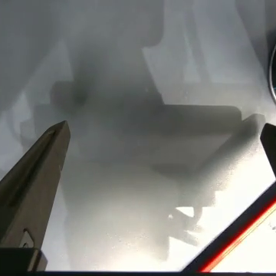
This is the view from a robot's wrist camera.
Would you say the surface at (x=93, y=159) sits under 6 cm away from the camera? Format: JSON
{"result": false}
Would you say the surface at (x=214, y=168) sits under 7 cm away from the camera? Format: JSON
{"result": false}
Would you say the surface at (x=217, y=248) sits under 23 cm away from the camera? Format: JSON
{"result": true}
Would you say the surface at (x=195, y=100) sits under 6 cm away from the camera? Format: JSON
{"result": false}
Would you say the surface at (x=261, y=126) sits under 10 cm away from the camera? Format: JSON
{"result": false}
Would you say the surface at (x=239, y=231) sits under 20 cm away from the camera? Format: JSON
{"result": true}
